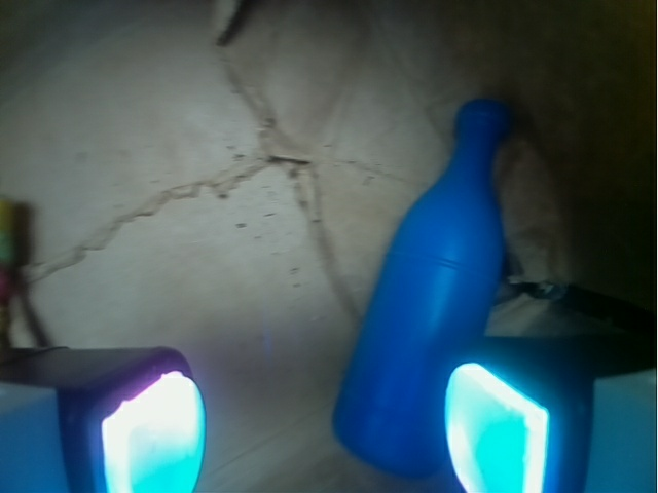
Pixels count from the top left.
Prompt: Work out how far pixel column 196, row 300 is from the camera's viewpoint.
Response: 0.123 metres

Prompt: Let me check the distance from pixel column 186, row 69 to pixel column 487, row 129.
Response: 0.111 metres

Prompt: Work out how far pixel column 250, row 22 is from pixel column 475, row 65.
Response: 0.082 metres

Prompt: Is the camera more than 0.08 metres away from pixel column 475, row 65?
Response: Yes

Prompt: How far back from the lens is pixel column 186, row 69?
Response: 0.125 metres

Prompt: Say the depth of pixel column 244, row 175.
Response: 0.127 metres

Prompt: Give me the range from the camera to pixel column 250, row 22.
Response: 0.118 metres

Prompt: Depth estimate for pixel column 487, row 129, please.
Response: 0.109 metres

